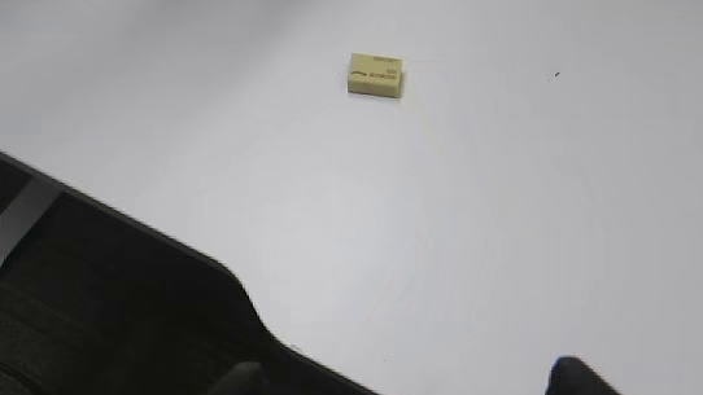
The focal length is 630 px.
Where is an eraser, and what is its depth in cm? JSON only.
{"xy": [372, 74], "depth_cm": 38.1}
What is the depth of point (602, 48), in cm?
41.2
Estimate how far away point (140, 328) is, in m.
1.048
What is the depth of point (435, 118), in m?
0.385
